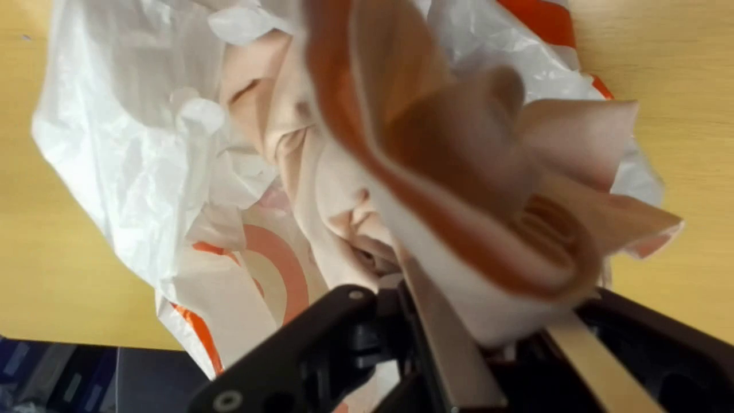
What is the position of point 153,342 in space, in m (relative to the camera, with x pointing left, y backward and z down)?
(0.385, -0.751, 0.238)

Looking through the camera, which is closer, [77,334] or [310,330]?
[310,330]

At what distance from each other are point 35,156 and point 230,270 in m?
0.29

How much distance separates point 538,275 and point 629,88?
0.24m

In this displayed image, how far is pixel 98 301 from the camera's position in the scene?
63.5 centimetres

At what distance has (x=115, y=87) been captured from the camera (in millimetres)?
176

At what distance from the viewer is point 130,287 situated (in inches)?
22.98

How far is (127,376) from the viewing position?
84.9 centimetres

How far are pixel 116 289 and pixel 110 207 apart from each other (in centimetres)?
46.6

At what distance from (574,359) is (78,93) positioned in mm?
204

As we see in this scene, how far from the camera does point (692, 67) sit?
25.6 cm

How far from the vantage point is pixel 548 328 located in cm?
9.9

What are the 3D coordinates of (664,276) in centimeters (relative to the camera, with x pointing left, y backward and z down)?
(-29.7, -42.3, 6.8)

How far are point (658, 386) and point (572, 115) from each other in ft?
0.27

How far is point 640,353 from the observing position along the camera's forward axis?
0.11m

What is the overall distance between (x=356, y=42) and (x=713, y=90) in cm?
26.7

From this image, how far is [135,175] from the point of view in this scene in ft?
0.66

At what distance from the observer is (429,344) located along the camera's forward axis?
91 mm

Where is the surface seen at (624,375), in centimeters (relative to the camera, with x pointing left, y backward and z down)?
(-4.9, -8.0, 3.2)

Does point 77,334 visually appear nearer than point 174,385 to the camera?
Yes

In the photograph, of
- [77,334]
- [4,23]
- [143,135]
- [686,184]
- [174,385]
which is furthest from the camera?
[174,385]

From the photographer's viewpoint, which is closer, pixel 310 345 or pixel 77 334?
pixel 310 345

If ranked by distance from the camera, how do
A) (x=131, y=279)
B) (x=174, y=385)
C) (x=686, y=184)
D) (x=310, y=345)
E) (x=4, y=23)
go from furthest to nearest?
(x=174, y=385)
(x=131, y=279)
(x=686, y=184)
(x=4, y=23)
(x=310, y=345)
